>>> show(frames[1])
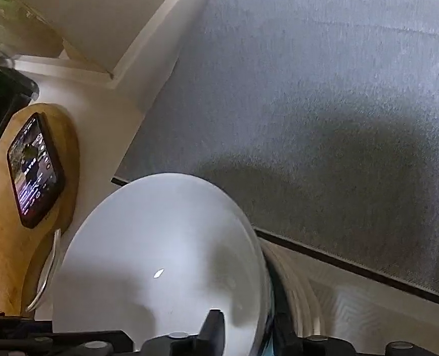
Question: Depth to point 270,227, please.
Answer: 249 mm

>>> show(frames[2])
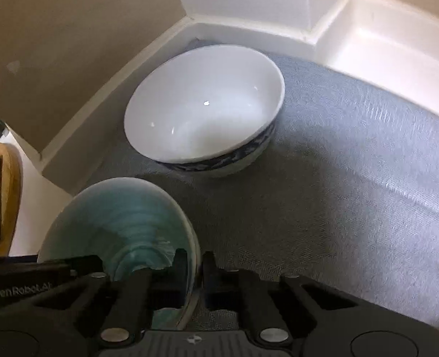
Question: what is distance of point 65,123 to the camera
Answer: 205 mm

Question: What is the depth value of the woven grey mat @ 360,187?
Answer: 164 mm

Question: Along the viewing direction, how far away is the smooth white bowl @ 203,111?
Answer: 214 mm

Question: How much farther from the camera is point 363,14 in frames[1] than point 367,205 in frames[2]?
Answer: 115 mm

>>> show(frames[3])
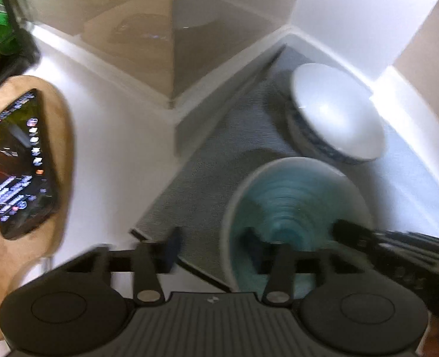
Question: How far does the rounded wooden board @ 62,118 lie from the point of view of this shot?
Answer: 169 mm

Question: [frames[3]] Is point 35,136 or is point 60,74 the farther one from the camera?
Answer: Point 60,74

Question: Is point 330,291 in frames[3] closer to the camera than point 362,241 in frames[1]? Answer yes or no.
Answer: Yes

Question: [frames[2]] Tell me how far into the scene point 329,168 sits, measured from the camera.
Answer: 177 mm

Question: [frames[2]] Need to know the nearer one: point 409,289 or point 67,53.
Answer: Point 409,289

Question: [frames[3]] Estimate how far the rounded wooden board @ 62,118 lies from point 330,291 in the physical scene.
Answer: 240 mm

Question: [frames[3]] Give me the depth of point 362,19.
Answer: 170 mm

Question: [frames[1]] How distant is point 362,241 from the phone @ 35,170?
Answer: 347 mm

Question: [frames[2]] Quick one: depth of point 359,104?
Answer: 193 mm

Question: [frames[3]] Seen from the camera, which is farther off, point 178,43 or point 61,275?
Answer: Point 178,43

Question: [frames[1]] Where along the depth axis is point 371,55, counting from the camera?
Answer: 256 mm

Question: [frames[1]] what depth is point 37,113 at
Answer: 441 mm

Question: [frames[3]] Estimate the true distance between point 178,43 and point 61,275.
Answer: 124 mm

